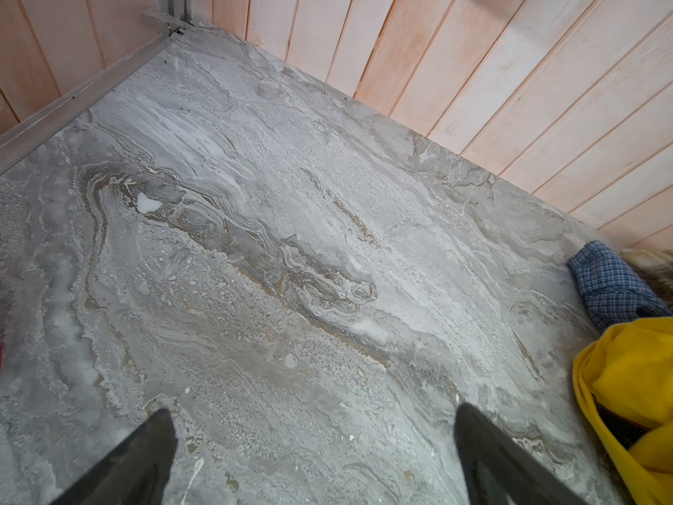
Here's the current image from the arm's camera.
### Give the depth of pixel 475,402 relative to the camera. Tell me briefly.
The depth of pixel 475,402 is 10.7 in.

### Depth estimate for pixel 217,49, please. Tell me briefly.
Pixel 217,49 is at a depth of 14.9 in.

### How far back from the lens is pixel 640,260? Tell me briefly.
From the viewpoint of this photo, pixel 640,260 is 21.8 in away.

### Which is the more distant of pixel 208,90 and pixel 173,380? Tell me briefly.
When pixel 208,90 and pixel 173,380 are compared by camera distance, the farther is pixel 208,90.

### What's the range from the camera to pixel 295,218? Tell me briefly.
The camera sees pixel 295,218 at a depth of 11.5 in.

### How far does pixel 104,427 lie from the point of view of this shot? Tell me briefly.
From where the picture was taken, pixel 104,427 is about 6.4 in away.

### Find the real distance, not the image one, between pixel 173,380 and pixel 295,218. Tell me briefly.
As the crow flies, pixel 173,380 to pixel 295,218 is 6.8 in.

